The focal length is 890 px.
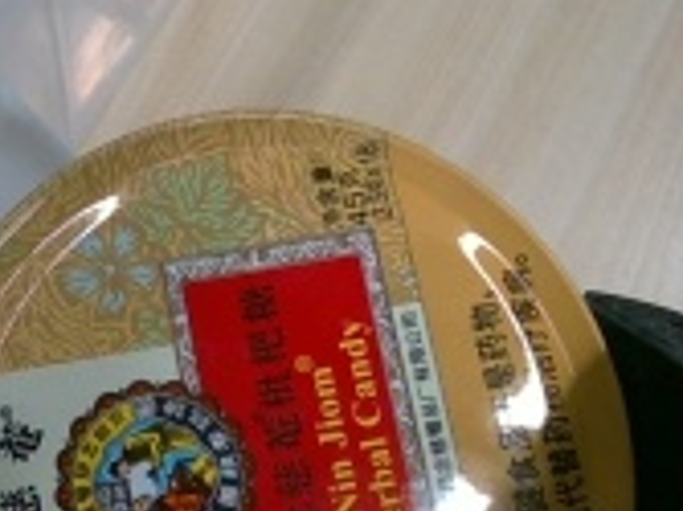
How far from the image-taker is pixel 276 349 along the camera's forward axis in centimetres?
8.0

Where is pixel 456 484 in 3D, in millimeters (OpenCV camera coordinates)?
(10, 21, 82)

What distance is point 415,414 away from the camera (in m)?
0.082

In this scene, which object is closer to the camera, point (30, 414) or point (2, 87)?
point (30, 414)

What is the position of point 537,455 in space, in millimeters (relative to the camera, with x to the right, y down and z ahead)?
(17, 18, 84)

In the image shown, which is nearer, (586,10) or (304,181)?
(304,181)

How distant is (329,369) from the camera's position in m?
0.080

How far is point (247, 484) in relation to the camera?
77 mm

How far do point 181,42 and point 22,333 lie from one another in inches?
7.17

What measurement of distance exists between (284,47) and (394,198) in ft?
0.575

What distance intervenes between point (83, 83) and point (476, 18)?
0.113 m

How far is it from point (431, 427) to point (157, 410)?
0.025 m

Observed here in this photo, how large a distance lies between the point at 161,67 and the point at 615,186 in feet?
0.417

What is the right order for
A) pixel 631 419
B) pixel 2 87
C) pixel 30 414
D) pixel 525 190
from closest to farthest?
1. pixel 30 414
2. pixel 631 419
3. pixel 2 87
4. pixel 525 190

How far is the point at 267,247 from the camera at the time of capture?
0.265 ft

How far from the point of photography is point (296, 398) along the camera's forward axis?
79 millimetres

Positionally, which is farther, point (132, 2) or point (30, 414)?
point (132, 2)

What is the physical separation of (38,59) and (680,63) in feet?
0.595

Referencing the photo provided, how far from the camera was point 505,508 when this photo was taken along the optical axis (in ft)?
0.270

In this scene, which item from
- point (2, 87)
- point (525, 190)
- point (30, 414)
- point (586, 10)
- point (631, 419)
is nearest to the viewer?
point (30, 414)

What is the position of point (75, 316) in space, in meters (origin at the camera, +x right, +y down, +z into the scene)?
(-0.024, 0.005, 0.076)

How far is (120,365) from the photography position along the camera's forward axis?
7.6 cm

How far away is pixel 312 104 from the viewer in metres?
0.247
